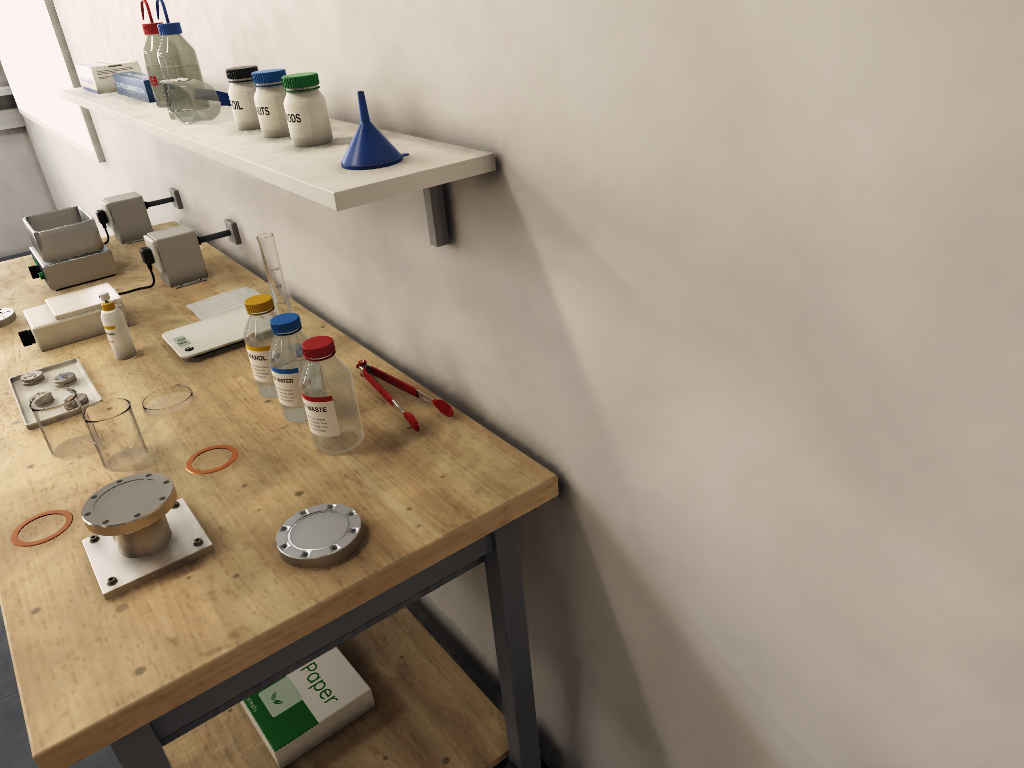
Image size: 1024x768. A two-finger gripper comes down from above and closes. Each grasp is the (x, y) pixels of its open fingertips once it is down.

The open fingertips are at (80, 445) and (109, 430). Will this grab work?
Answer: Yes

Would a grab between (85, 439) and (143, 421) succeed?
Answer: Yes

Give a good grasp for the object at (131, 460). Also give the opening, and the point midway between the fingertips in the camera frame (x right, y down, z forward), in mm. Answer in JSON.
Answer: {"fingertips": [[89, 443], [145, 421]], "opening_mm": 87, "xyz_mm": [-626, 76, 1204]}

